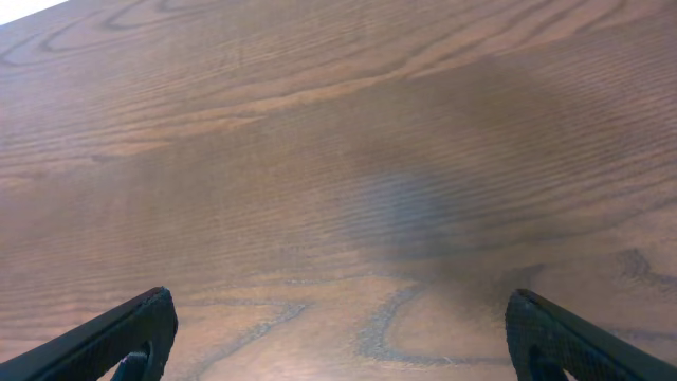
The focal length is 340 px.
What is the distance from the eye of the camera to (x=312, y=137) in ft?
1.01

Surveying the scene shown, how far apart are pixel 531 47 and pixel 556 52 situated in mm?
20

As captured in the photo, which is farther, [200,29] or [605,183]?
[200,29]

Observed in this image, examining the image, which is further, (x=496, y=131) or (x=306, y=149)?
(x=306, y=149)

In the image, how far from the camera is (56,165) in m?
0.38

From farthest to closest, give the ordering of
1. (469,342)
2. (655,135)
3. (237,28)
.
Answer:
1. (237,28)
2. (655,135)
3. (469,342)

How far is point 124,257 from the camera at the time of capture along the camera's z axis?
30.7 cm

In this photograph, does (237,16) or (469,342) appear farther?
(237,16)

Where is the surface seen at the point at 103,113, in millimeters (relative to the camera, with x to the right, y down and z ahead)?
(-274, -89, 401)

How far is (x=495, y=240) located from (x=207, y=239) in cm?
22.6

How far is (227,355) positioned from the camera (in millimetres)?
247

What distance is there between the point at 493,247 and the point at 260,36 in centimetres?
32.4

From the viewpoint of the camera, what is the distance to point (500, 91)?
10.98 inches

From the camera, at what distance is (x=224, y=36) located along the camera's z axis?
15.85 inches

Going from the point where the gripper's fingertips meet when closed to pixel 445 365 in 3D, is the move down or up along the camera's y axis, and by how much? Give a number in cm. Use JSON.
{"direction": "down", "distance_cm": 7.4}

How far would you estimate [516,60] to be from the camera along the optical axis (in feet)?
0.94

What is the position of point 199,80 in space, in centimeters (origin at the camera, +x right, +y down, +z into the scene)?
(-15.2, -12.1, 38.1)

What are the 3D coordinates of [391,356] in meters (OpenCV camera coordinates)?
(0.036, 0.107, 0.220)

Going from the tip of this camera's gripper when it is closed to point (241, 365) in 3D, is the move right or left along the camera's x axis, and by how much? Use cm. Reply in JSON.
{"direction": "left", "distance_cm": 6.6}

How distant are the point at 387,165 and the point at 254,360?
17.5 cm

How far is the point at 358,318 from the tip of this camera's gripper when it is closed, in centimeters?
15.1

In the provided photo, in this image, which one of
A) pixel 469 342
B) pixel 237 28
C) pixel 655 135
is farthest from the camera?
pixel 237 28

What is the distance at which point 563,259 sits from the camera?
218mm

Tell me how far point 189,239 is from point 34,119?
0.32 m

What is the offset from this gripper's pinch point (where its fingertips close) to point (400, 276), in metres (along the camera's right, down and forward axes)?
(0.045, 0.026, 0.144)

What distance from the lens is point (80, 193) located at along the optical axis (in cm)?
35.6

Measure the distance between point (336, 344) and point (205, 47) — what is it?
0.36 m
